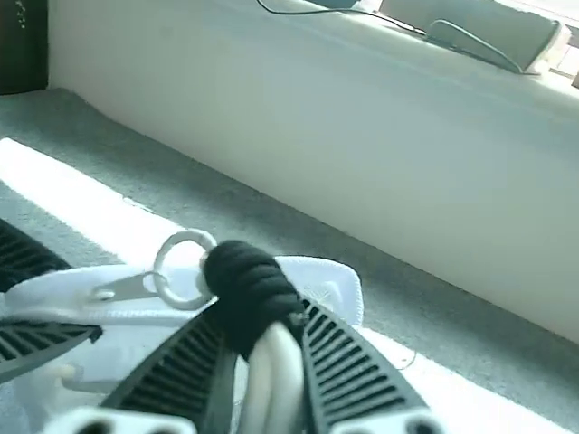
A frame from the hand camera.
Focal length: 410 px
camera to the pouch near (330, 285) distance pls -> Estimated at 6.1 in.
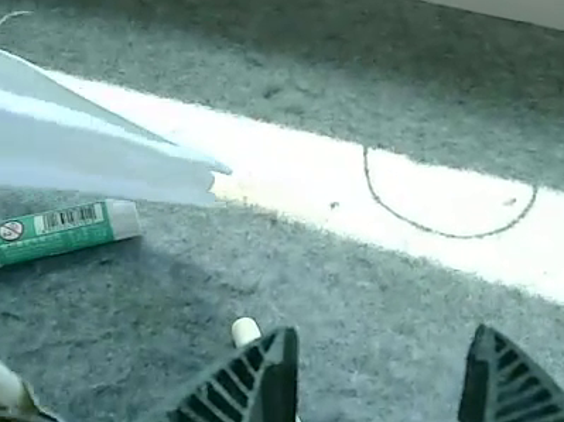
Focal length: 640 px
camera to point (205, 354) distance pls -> Estimated at 10.3 in.
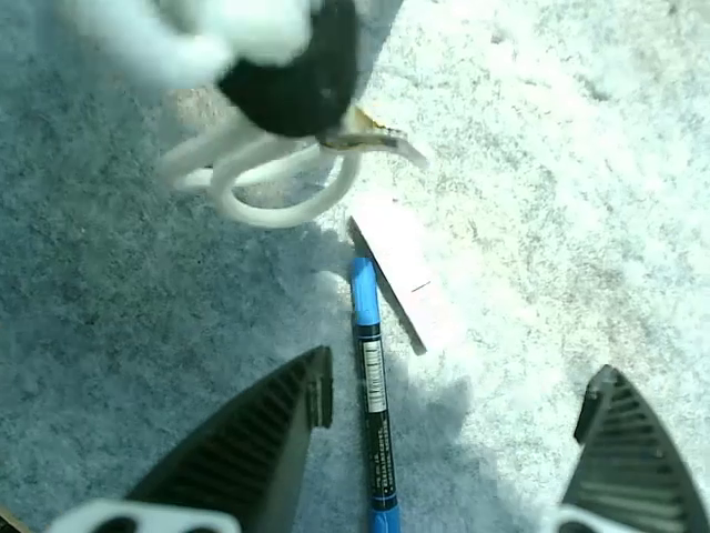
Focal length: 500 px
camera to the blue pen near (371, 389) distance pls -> Estimated at 7.6 in.
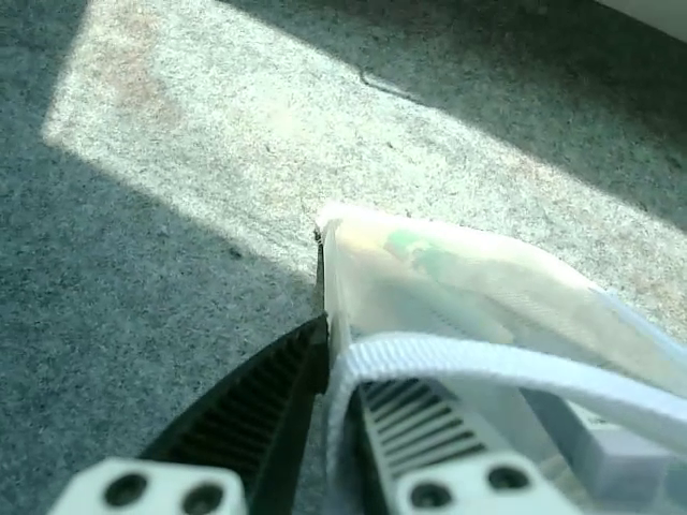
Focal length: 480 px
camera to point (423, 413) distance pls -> Estimated at 3.9 in.
